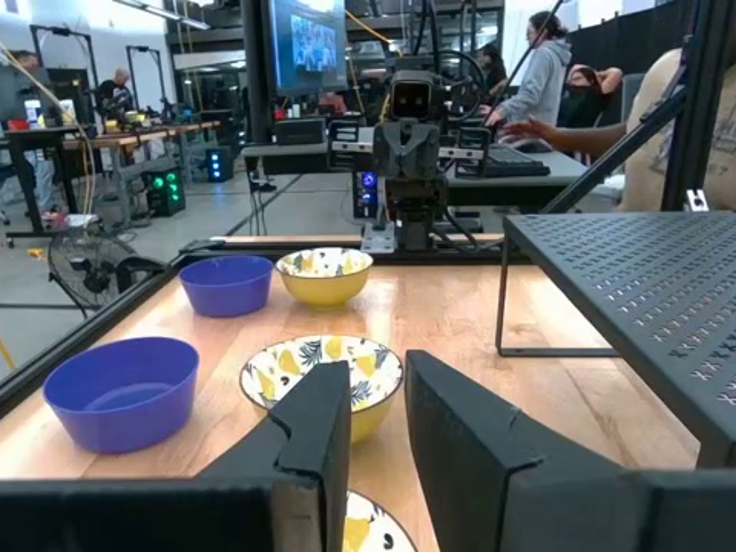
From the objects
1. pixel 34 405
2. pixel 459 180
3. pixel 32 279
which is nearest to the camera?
pixel 34 405

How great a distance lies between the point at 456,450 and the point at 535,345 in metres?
0.473

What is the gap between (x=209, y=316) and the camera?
600mm

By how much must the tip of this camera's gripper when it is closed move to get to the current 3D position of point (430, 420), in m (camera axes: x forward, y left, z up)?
(-0.024, -0.010, -0.005)

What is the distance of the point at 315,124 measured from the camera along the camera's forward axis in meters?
1.177

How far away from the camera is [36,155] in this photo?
4.398m

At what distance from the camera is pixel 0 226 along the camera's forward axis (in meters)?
4.934

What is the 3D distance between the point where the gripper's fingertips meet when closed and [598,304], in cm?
19.7

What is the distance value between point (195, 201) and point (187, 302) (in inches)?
213.38

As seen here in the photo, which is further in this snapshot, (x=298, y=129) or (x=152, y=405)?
(x=298, y=129)

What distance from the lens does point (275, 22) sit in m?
1.068

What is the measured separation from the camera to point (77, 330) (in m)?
0.532

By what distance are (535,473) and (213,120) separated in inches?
236.52

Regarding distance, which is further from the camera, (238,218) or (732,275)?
(238,218)

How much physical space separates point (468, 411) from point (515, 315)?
53.9 centimetres

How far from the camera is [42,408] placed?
41.6cm

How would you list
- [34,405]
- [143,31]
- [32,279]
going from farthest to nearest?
[143,31] > [32,279] > [34,405]

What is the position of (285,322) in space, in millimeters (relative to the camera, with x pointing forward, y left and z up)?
(583, 98, -55)

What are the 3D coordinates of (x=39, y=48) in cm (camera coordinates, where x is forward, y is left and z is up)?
(458.4, 322.8, 224.1)

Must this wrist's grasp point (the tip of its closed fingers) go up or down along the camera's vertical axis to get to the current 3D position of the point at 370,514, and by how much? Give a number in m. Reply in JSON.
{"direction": "down", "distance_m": 0.128}

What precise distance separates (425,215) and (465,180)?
371 mm

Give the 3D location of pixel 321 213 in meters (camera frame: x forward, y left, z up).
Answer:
(4.469, 0.431, 0.560)

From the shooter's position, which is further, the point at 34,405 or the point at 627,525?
the point at 34,405

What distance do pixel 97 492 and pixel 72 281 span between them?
298.0 cm

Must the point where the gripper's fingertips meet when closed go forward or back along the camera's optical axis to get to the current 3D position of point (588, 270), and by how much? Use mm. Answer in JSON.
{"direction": "forward", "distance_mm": 208}

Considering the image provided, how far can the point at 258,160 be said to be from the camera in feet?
3.908

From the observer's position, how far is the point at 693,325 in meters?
0.239
